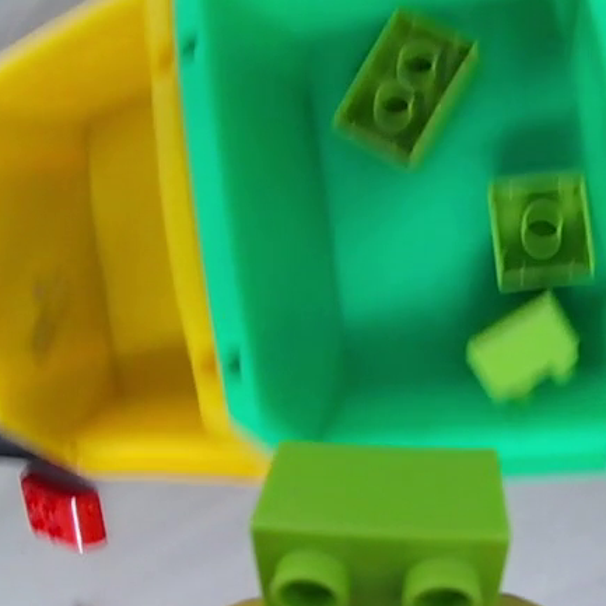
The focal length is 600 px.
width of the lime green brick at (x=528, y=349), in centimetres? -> 3.2
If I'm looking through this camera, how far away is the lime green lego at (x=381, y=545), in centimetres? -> 6.3
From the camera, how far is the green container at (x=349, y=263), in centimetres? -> 22.1
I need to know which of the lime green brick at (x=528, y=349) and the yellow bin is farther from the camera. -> yellow bin
